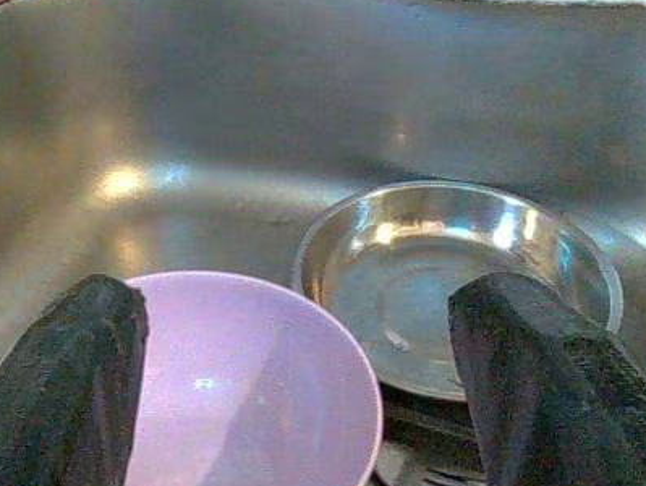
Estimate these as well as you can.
- camera depth of the steel bowl at (460, 266): 367 mm
- camera-to-fork at (434, 485) distance: 273 mm
- camera depth of the point at (161, 141): 394 mm
- depth of the point at (190, 344): 284 mm
